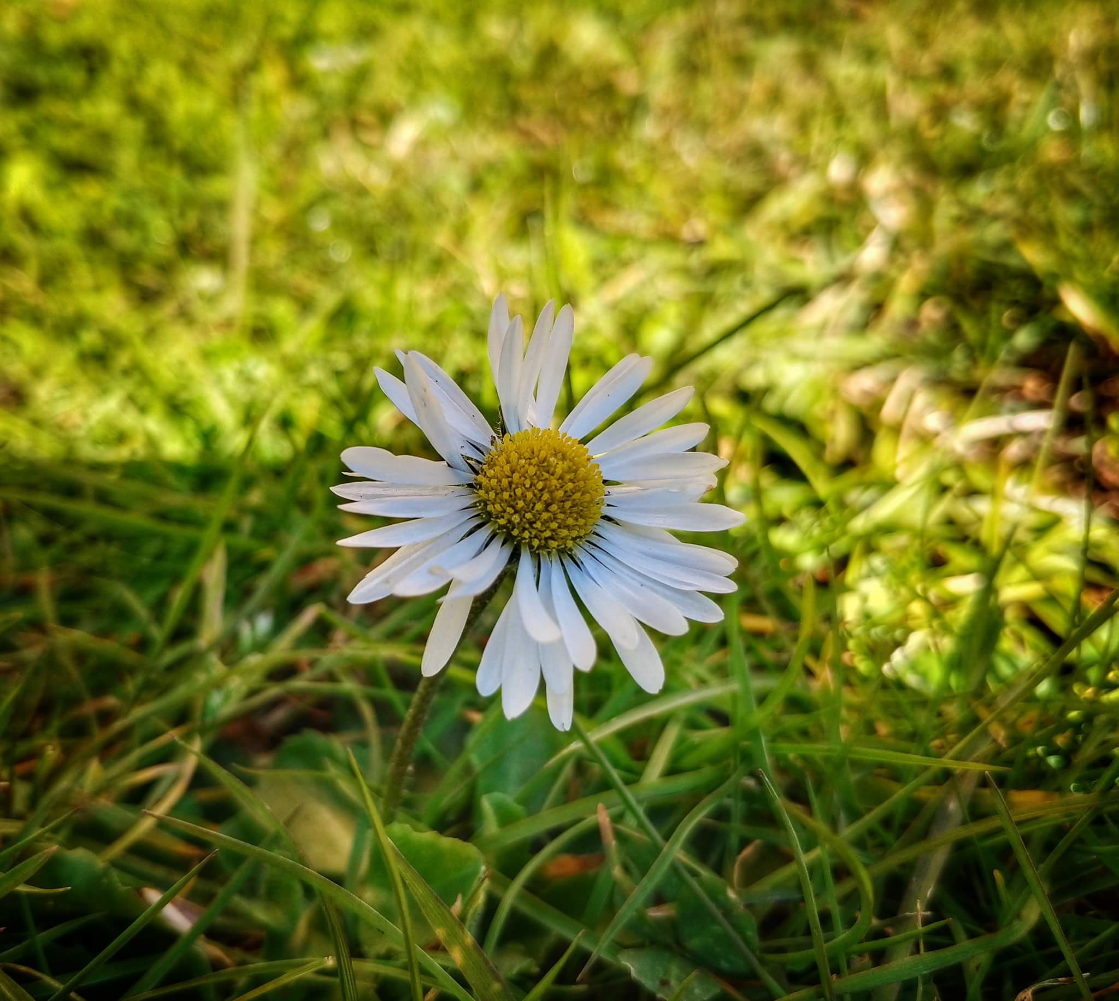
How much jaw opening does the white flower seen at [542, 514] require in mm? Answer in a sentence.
The physical width of the white flower seen at [542, 514] comes out to 21 millimetres.
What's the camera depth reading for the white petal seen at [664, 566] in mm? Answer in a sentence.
From the look of it, the white petal seen at [664, 566] is 59 millimetres from the camera.
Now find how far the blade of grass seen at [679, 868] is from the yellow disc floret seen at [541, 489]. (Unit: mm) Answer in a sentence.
Between the yellow disc floret seen at [541, 489] and the blade of grass seen at [679, 868], the distance is 23 millimetres.
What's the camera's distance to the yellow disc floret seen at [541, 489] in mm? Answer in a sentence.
The yellow disc floret seen at [541, 489] has a depth from the camera of 58 millimetres.
